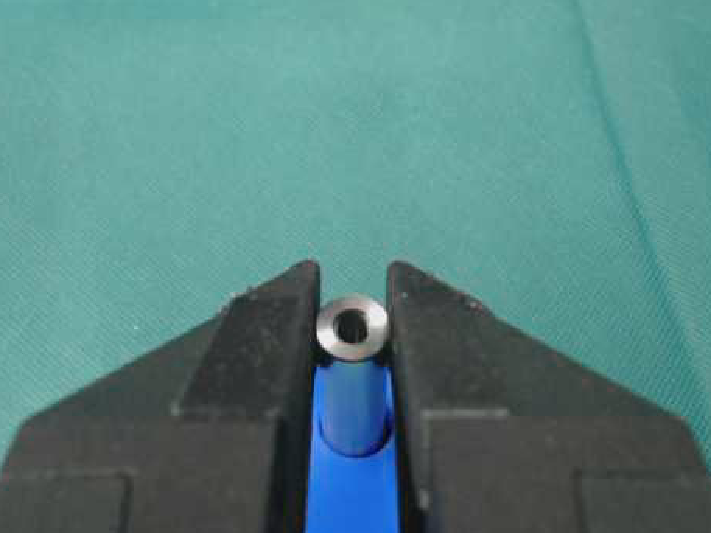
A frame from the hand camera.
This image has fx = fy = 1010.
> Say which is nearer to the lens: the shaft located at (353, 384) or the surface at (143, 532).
That would be the surface at (143, 532).
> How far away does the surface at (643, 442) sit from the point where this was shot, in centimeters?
Maybe 9.1 centimeters.
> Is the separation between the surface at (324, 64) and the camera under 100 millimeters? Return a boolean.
False
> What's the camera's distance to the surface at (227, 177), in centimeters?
That's 26.9 centimeters.
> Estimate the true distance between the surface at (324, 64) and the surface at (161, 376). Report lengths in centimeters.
It's about 19.8 centimeters.
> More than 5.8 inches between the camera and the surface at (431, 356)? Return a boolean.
False
